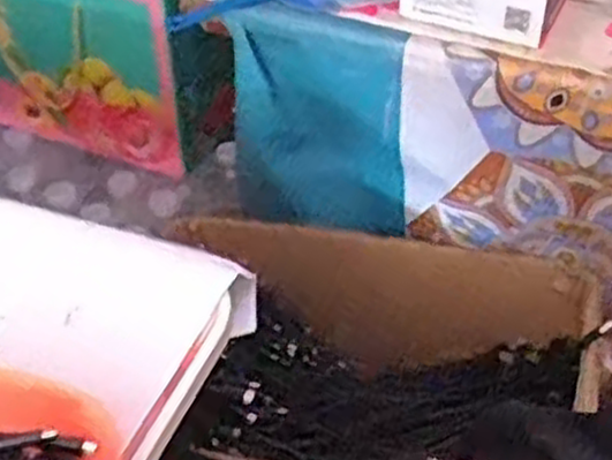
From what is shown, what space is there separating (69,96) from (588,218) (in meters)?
0.592

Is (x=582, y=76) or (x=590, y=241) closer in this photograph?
(x=582, y=76)

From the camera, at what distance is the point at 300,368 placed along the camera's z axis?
753mm

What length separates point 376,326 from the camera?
891mm

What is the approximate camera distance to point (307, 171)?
0.855m

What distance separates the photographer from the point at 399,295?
2.827ft

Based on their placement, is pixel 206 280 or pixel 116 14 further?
pixel 116 14

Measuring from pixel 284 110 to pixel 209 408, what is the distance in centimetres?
26.9

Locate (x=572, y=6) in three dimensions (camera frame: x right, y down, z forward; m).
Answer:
(0.224, -0.189, 0.713)

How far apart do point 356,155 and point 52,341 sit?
0.375 meters

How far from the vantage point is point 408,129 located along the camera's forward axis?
2.441 feet

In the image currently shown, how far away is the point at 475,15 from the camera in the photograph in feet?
2.248

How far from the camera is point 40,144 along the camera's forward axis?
1.075m

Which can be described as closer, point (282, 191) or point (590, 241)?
point (590, 241)

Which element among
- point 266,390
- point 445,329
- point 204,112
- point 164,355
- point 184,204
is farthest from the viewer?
point 184,204

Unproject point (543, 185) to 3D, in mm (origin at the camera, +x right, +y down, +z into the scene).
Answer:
(202, -38, 730)

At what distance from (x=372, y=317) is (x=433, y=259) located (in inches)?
3.81

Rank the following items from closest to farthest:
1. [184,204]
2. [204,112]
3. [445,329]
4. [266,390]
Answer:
[266,390] < [445,329] < [204,112] < [184,204]

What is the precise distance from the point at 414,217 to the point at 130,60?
0.343 metres

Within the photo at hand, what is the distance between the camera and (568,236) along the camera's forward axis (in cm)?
76.0

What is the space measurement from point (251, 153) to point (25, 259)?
13.78 inches

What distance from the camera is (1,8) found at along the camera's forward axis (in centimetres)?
96.9

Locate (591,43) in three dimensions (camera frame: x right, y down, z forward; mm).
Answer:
(232, -152, 688)
